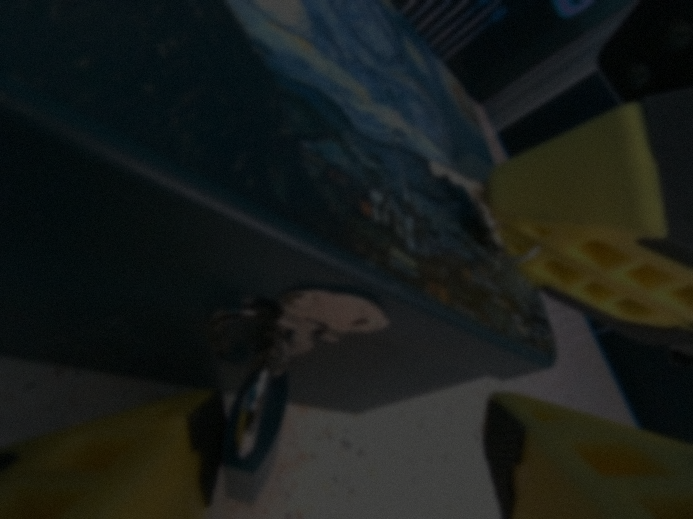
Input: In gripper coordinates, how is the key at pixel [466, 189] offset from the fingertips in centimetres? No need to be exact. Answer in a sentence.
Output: Seen from the gripper's frame, the fingertips reach the key at pixel [466, 189] by moving 3 cm to the right, 4 cm up and 4 cm forward.
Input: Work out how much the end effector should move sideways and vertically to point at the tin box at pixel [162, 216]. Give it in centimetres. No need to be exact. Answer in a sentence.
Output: You point straight at the tin box at pixel [162, 216] after moving 2 cm to the left and 5 cm up.
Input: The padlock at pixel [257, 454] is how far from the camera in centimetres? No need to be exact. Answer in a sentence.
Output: Measured from the camera, the padlock at pixel [257, 454] is 8 cm away.
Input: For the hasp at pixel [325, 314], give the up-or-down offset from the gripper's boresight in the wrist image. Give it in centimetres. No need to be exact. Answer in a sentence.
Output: Seen from the wrist camera, the hasp at pixel [325, 314] sits off the gripper axis vertically, at 3 cm up.
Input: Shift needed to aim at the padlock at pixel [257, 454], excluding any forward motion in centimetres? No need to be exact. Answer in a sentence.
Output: The alignment correction needed for the padlock at pixel [257, 454] in the gripper frame is 2 cm to the left and 0 cm down.
